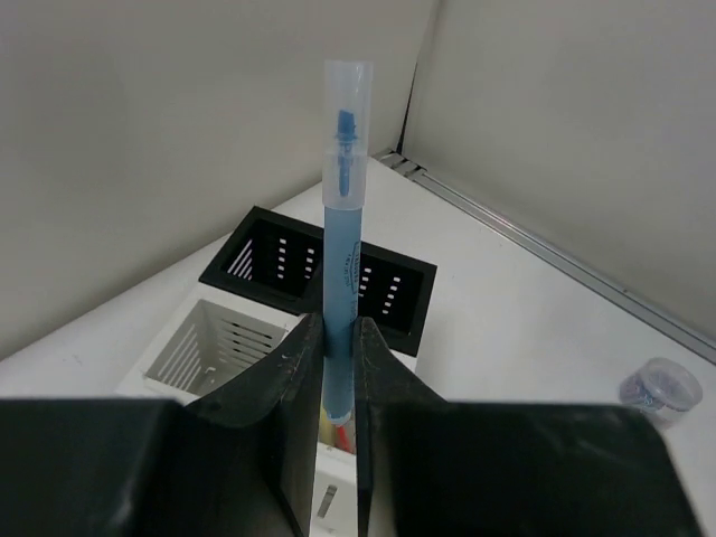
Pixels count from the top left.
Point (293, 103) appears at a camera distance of 54.9 cm.
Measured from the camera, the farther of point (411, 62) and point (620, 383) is point (411, 62).
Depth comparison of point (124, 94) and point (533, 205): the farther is point (533, 205).
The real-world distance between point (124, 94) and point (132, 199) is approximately 10.7 cm.
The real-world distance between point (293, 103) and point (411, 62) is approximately 27.1 cm.
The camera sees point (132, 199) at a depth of 43.9 cm.
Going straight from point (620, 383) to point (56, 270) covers 62.4 cm.
